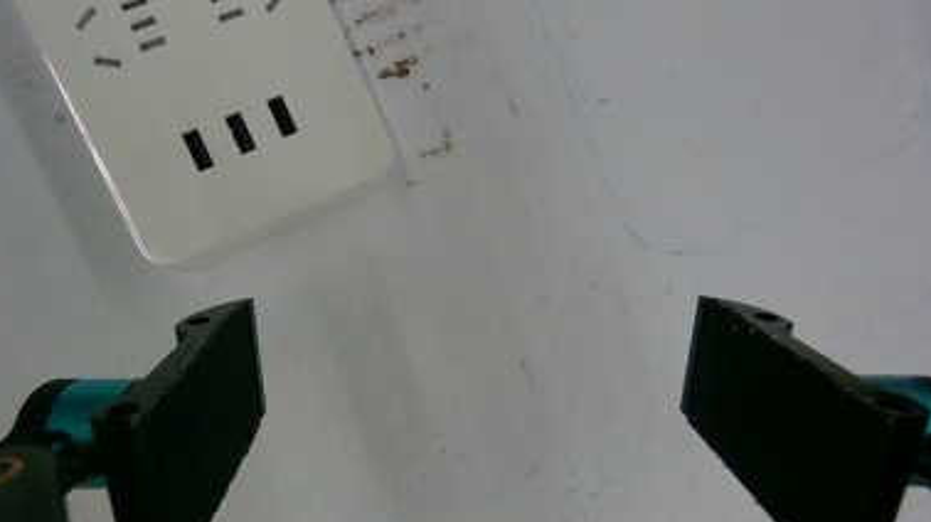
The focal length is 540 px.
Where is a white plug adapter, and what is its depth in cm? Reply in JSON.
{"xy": [215, 89], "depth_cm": 16.4}
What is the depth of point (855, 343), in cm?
24.0
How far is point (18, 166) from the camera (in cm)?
18.1
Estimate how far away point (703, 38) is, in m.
0.223
